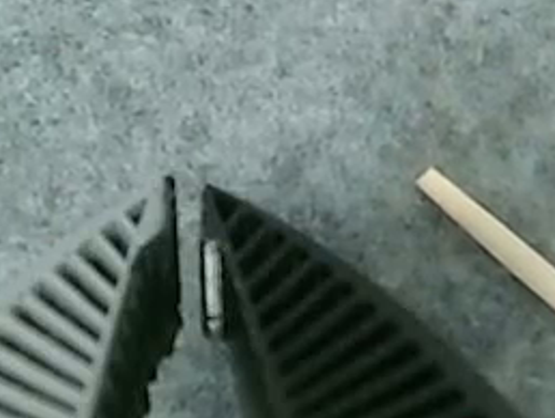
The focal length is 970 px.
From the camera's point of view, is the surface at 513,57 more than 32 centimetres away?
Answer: no
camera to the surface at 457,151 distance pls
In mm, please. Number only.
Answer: 173
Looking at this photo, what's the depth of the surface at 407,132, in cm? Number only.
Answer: 17.2
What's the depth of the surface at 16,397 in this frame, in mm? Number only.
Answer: 94
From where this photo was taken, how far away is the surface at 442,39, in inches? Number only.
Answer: 6.9
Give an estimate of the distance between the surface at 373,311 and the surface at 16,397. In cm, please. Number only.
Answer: 3.7
